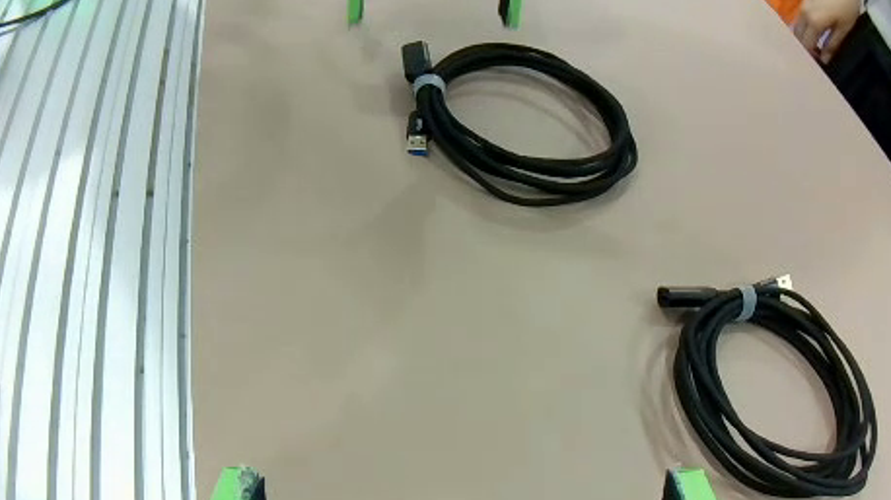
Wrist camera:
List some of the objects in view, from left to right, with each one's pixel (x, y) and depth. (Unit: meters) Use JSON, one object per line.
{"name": "coiled black cable", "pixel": [516, 179], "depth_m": 0.406}
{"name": "coiled black cable", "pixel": [763, 465], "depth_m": 0.320}

